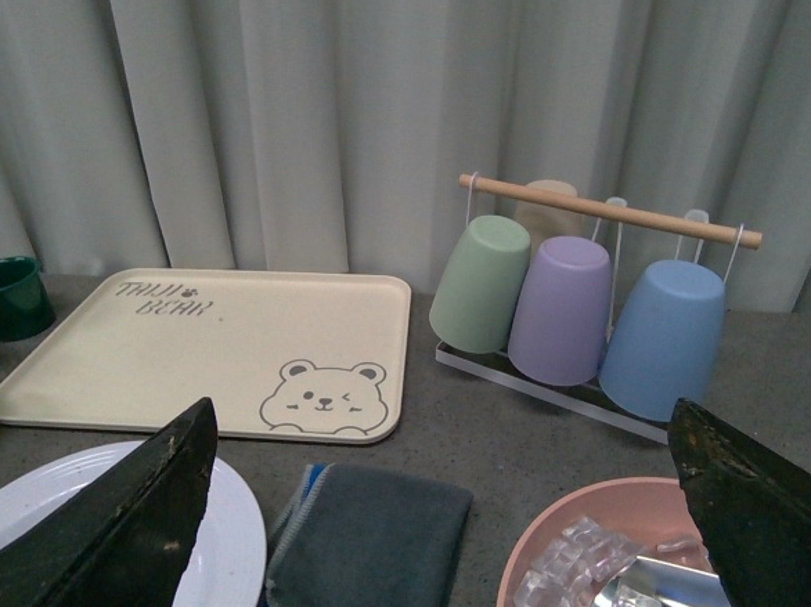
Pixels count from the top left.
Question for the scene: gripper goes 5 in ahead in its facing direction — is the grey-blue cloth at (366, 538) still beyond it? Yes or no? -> Yes
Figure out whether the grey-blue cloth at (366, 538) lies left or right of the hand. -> Left
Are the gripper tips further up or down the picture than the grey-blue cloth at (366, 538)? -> Up
